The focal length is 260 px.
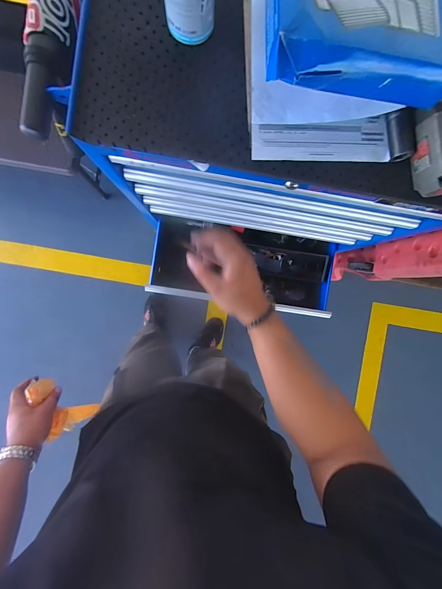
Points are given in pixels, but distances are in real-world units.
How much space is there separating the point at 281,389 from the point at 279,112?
0.402 meters

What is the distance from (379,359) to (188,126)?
139.9 centimetres

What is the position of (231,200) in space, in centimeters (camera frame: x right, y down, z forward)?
(2.7, -24.9, 70.2)

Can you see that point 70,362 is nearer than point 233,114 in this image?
No

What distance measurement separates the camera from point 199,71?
381mm

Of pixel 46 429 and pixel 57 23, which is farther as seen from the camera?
pixel 46 429

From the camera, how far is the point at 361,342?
1.386 m

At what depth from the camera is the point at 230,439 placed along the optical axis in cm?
47.7

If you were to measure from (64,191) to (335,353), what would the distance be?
1.643 meters

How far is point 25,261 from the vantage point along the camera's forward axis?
52.03 inches

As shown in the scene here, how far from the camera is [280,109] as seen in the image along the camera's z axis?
38.3cm

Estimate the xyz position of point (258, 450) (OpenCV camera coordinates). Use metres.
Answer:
(0.067, 0.277, 0.469)

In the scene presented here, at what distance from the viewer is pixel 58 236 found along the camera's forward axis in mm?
1391

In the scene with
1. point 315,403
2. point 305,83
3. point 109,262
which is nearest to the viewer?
point 305,83

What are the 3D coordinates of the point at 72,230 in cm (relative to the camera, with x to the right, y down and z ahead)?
(-78.5, -33.7, 140.0)

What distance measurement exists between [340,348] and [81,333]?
1435 mm

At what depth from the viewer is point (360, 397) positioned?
4.557ft

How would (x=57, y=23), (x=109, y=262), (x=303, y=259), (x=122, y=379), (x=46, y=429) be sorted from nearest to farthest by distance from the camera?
(x=57, y=23) < (x=46, y=429) < (x=122, y=379) < (x=303, y=259) < (x=109, y=262)

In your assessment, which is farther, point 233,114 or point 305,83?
point 233,114

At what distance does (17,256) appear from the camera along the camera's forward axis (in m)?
1.310

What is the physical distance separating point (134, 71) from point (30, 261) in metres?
1.273

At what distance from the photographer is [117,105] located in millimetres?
374

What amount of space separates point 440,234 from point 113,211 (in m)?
1.338
